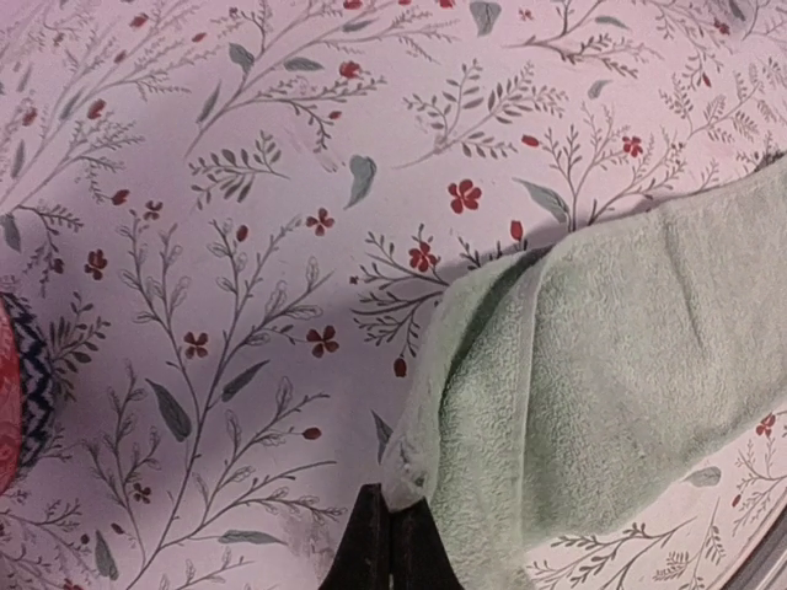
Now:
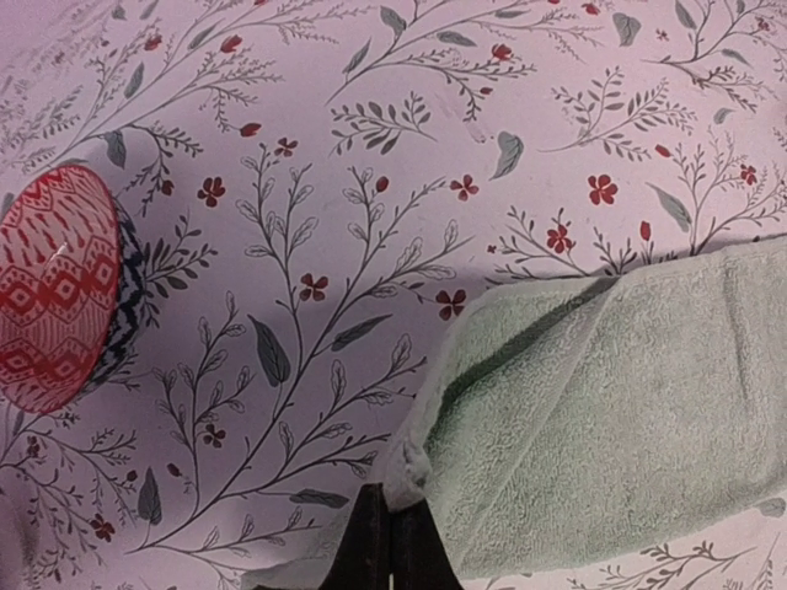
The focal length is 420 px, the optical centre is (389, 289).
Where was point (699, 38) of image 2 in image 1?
[568, 10]
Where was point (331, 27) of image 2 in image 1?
[184, 76]
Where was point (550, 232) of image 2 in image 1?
[412, 252]
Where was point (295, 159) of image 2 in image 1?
[162, 220]
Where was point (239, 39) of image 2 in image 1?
[102, 103]
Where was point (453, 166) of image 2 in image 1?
[307, 202]
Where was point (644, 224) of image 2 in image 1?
[515, 223]
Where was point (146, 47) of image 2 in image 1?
[24, 122]
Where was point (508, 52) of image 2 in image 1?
[356, 68]
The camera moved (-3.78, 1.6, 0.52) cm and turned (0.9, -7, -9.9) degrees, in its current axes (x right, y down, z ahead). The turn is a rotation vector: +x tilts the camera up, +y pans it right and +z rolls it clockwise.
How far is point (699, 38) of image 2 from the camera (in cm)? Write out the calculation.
In image 1: (568, 10)
Lens distortion: too large to triangulate
Estimated depth ≈ 19.0 cm
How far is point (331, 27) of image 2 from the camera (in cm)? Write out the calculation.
In image 1: (184, 76)
Lens distortion: too large to triangulate
Estimated depth ≈ 21.5 cm
